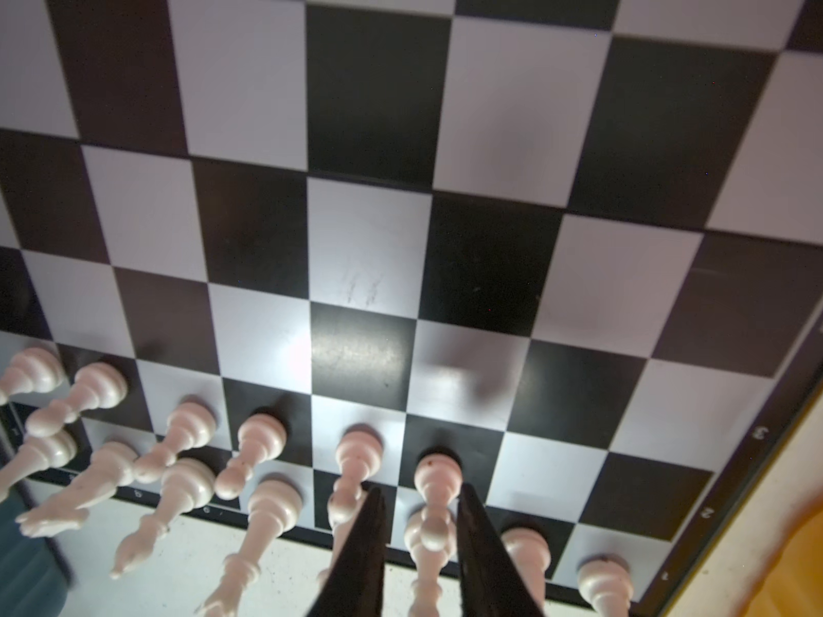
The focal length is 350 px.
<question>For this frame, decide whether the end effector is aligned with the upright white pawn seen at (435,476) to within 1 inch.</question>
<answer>Yes.</answer>
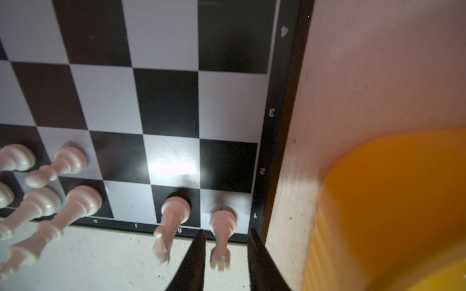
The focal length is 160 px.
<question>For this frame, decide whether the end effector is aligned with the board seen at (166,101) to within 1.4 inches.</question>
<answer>No.</answer>
